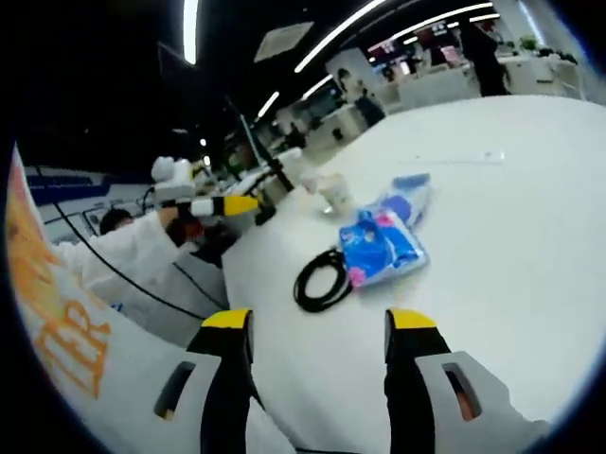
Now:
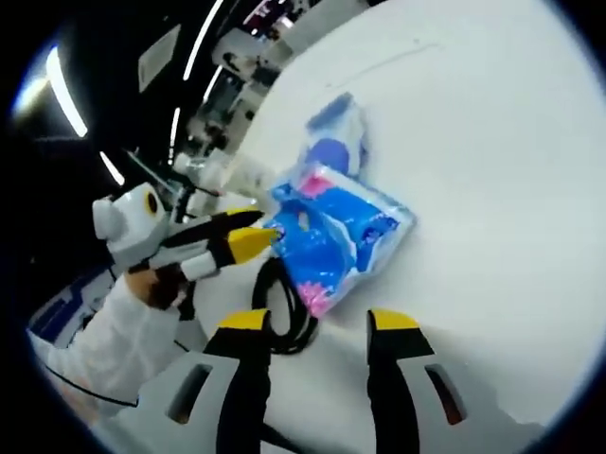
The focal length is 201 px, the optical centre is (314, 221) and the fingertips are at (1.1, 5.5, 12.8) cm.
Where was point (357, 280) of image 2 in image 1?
[387, 274]
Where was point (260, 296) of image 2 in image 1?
[309, 270]
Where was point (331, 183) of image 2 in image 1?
[394, 224]
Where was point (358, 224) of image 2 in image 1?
[400, 251]
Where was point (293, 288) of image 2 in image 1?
[341, 270]
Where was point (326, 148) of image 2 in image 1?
[398, 202]
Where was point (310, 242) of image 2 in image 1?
[368, 249]
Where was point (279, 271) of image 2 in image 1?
[335, 259]
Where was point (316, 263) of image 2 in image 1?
[366, 261]
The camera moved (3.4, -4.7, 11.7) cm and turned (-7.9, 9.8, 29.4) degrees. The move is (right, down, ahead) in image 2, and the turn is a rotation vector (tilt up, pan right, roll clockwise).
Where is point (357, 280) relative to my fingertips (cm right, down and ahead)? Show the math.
In image 1: (387, 274)
Lens distortion: small
Corrected for the turn = (387, 274) rotated by (7.9, -9.8, -29.4) degrees = (359, 213)
Shift in y = 213 - 280 = -67 px
Pixels from centre = 213 - 221 = -8 px
Depth = (focal length * move down - pixels from centre * move ahead) / shift = (201 * (-4.7) - (-8) * 11.7) / (-67) = (-944.7 - (-93.6)) / (-67) = -851.1 / (-67) = 12.7 cm
Right of the camera ~ 2.9 cm
Down from the camera ~ 3.9 cm
From the fingertips = (right, down, depth) - fingertips = (2.9, 3.9, 12.7) - (1.1, 5.5, 12.8) = (1.8, -1.6, -0.1) cm
If I closed now, would that point be between the fingertips? maybe
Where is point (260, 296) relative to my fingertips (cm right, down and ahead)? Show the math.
In image 1: (309, 270)
Lens distortion: too large to triangulate
Depth ~ 23.9 cm
Right of the camera ~ -6.9 cm
Down from the camera ~ 9.7 cm
From the fingertips = (right, down, depth) - fingertips = (-6.9, 9.7, 23.9) - (1.1, 5.5, 12.8) = (-8.0, 4.2, 11.1) cm
If I closed now, would that point be between the fingertips? no
